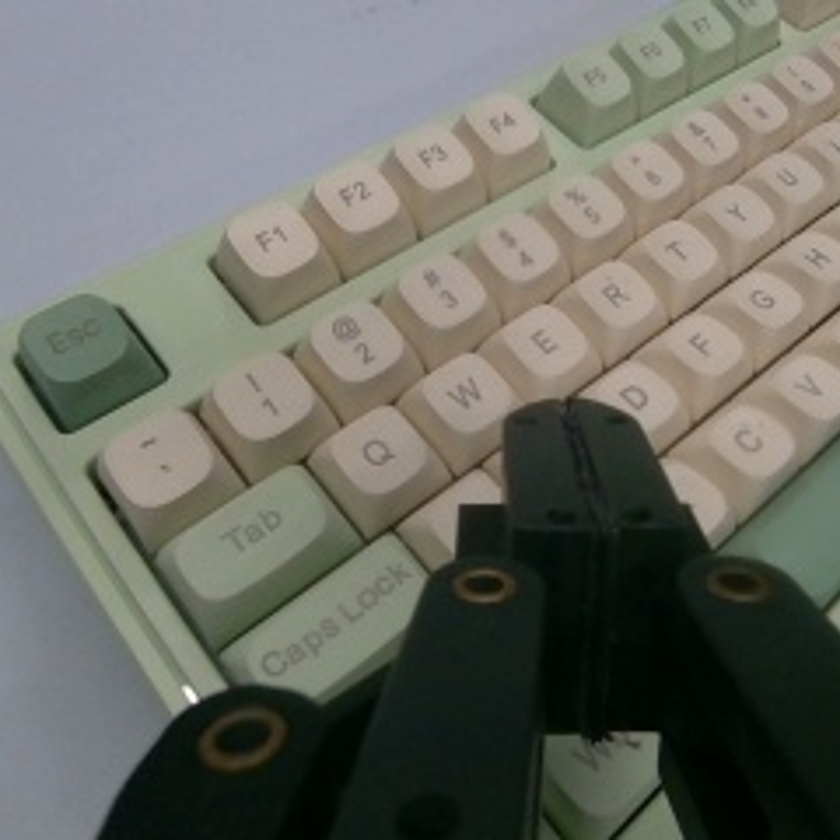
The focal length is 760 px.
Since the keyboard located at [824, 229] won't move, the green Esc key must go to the right in the image to meet it.
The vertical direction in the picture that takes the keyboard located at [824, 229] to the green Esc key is down.
